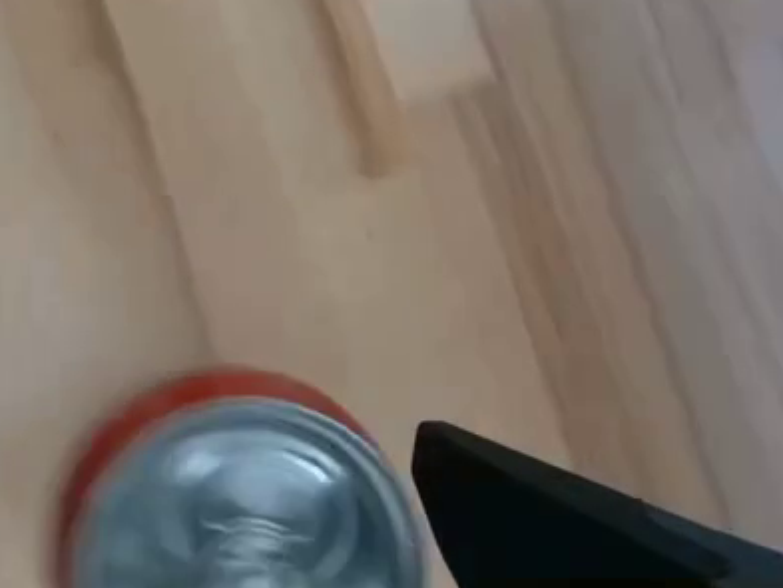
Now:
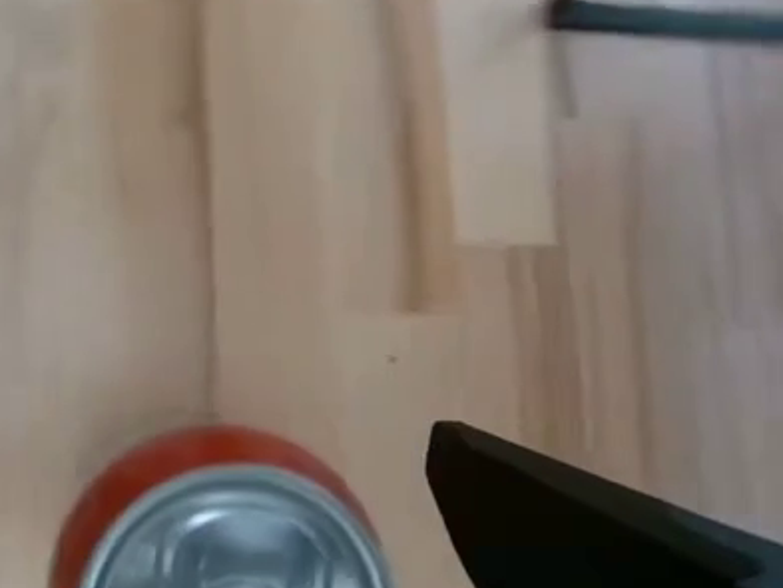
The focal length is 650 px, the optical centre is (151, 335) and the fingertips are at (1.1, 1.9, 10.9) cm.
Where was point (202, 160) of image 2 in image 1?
[127, 93]
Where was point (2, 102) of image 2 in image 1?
out of view
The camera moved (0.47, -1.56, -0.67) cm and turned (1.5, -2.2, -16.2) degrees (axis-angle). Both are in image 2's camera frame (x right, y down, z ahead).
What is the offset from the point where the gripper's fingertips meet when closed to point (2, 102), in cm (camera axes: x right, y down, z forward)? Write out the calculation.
In image 1: out of view, so can't triangulate
Depth by eye ≈ 23.4 cm
Right of the camera = (x - centre x) × depth / focal length = (2 - 151) × 23.4 / 650 = -5.4 cm
Down from the camera = (y - centre y) × depth / focal length = (102 - 335) × 23.4 / 650 = -8.4 cm
Offset = (right, down, depth) - fingertips = (-5.4, -8.4, 23.4) - (1.1, 1.9, 10.9) = (-6.5, -10.3, 12.5) cm
Between the fingers? no
